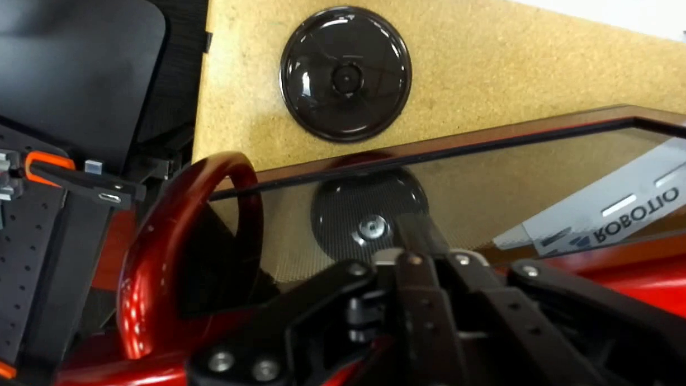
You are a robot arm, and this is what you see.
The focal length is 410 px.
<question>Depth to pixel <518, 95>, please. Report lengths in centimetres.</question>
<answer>40.3 centimetres</answer>
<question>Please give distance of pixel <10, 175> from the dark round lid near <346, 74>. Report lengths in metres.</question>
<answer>0.340 metres</answer>
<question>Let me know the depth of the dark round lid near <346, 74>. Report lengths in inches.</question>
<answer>15.0 inches</answer>
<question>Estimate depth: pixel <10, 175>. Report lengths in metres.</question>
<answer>0.400 metres</answer>
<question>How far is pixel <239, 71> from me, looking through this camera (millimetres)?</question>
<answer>389 millimetres</answer>
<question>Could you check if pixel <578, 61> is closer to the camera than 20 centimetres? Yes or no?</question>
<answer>no</answer>
